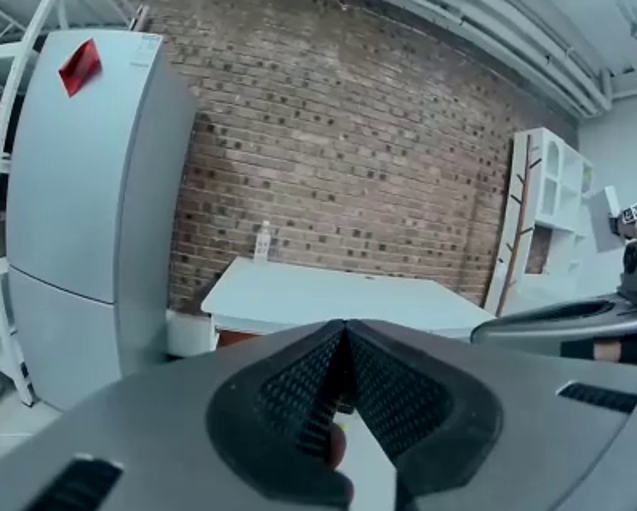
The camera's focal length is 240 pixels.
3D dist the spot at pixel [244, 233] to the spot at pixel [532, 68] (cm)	246.1
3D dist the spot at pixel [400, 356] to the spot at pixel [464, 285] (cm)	185.2
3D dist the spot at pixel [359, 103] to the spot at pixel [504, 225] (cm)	136.9
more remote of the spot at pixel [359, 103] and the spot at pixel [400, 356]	spot at pixel [359, 103]
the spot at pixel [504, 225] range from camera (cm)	148.4
